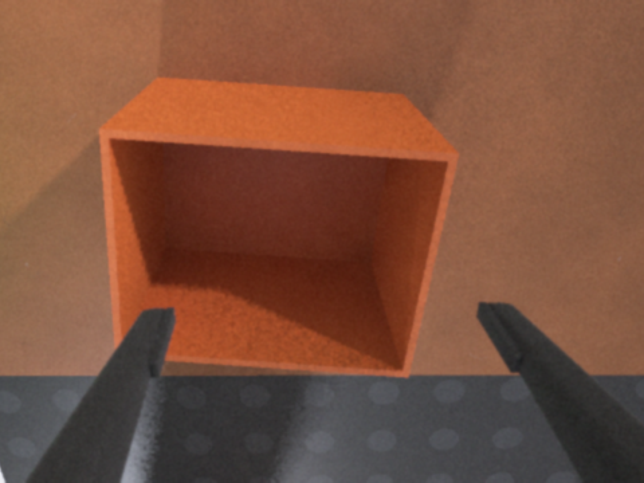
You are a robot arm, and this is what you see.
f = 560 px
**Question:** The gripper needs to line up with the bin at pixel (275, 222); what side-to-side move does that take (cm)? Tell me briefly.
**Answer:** Roughly 1.1 cm left.

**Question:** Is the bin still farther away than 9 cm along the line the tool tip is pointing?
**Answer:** yes

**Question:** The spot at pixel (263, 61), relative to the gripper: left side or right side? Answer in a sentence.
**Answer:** It's left for the spot at pixel (263, 61).

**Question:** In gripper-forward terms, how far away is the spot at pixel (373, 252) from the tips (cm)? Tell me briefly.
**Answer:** 12.8 cm forward.

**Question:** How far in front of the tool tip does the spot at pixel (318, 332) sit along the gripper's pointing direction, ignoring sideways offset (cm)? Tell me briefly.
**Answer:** 7.1 cm from the fingertips.

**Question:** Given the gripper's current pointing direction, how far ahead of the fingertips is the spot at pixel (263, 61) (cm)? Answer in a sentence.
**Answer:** It's 13.2 cm.

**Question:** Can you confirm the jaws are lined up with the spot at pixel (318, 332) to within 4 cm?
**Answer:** no

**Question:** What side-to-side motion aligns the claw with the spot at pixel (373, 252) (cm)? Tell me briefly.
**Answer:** Around 3.6 cm right.

